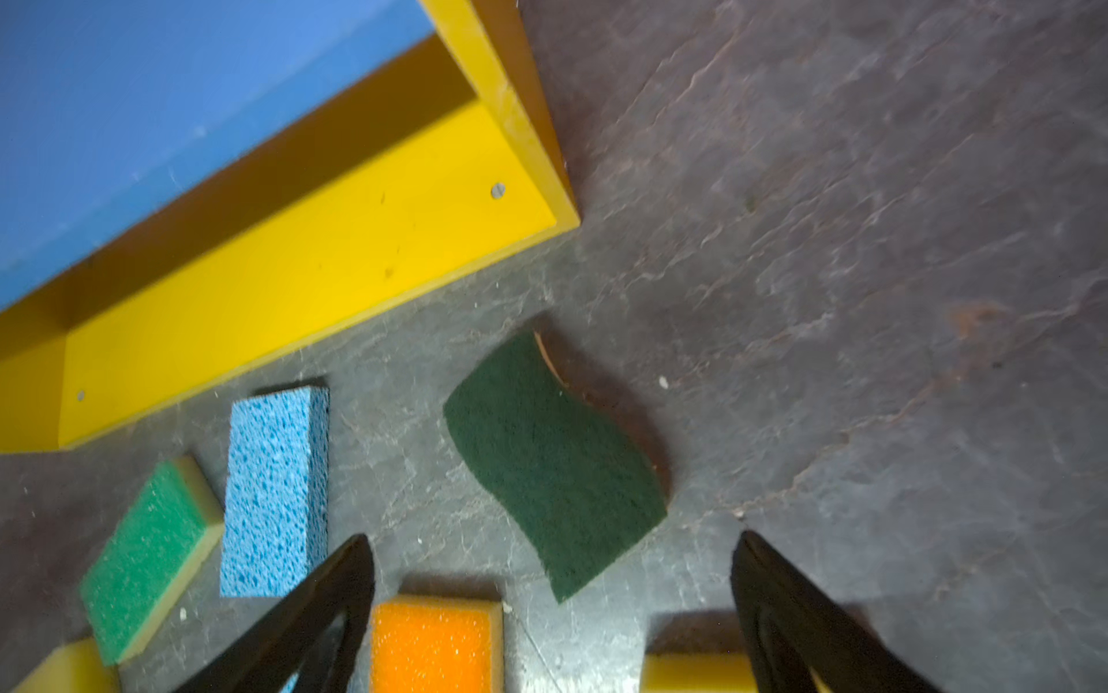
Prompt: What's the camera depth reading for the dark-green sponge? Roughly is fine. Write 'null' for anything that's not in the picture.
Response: 20 centimeters

